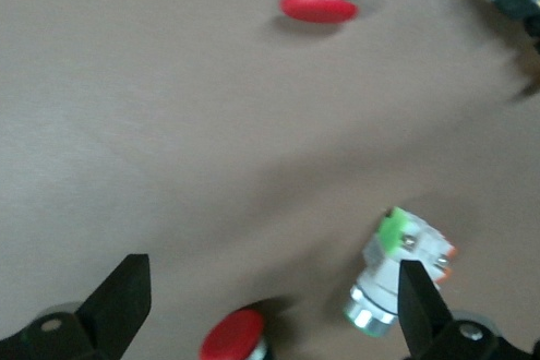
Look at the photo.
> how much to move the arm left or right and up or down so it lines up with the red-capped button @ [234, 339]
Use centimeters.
Left 2.6 cm, then down 5.8 cm.
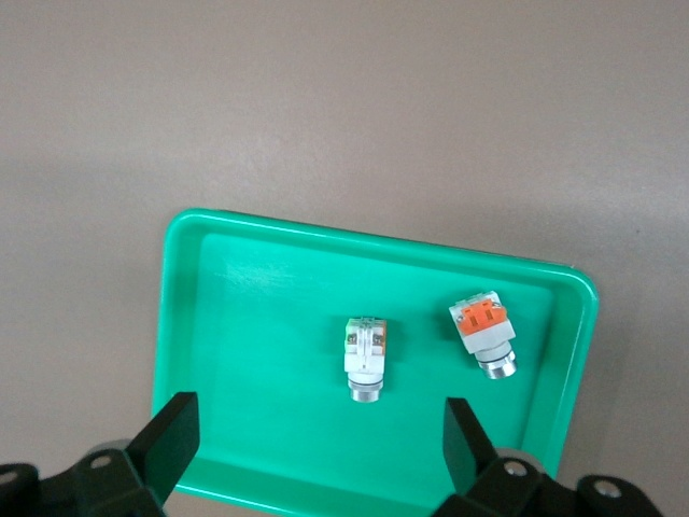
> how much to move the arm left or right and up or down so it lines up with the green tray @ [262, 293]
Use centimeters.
Left 6.3 cm, then up 2.0 cm.
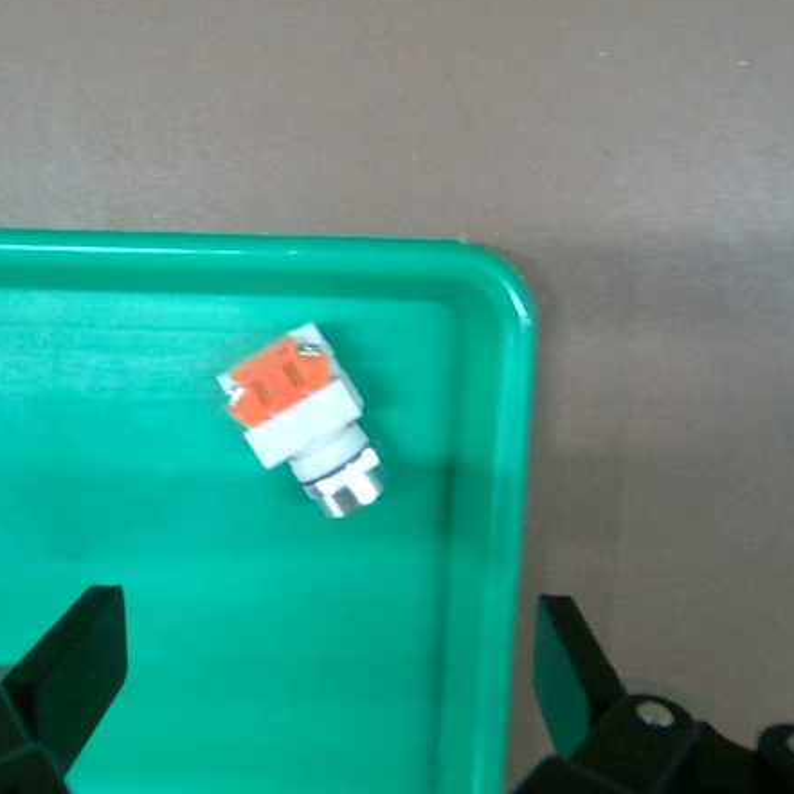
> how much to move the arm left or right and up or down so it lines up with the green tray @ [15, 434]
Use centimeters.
Left 12.3 cm, then up 3.0 cm.
